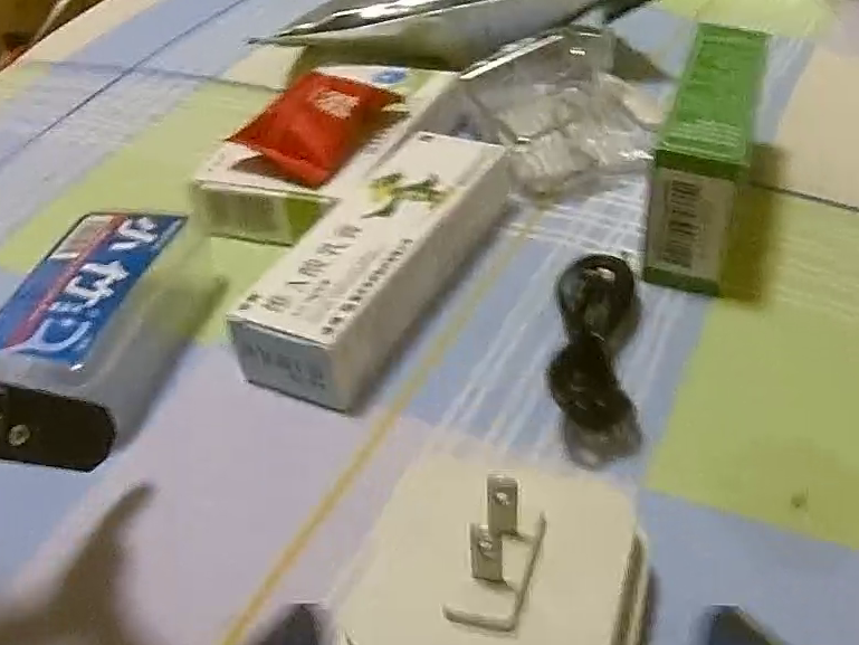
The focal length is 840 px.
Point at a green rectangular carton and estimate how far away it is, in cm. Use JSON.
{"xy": [697, 163], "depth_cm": 24.6}
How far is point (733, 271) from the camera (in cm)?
29.1
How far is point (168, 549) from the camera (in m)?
0.21
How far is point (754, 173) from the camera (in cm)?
33.6
